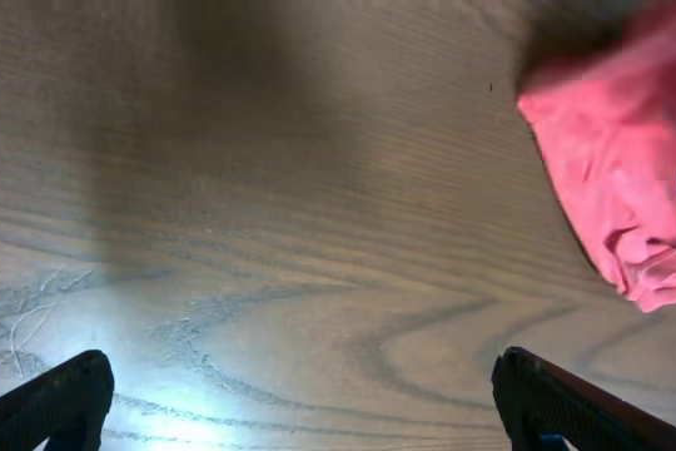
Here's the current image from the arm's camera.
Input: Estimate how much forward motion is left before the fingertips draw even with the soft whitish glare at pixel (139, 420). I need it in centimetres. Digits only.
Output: 6.9
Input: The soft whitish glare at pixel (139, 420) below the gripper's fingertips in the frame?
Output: yes
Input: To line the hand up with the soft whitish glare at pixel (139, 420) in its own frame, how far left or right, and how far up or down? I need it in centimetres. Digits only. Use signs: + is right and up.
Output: [-8.3, -10.6]
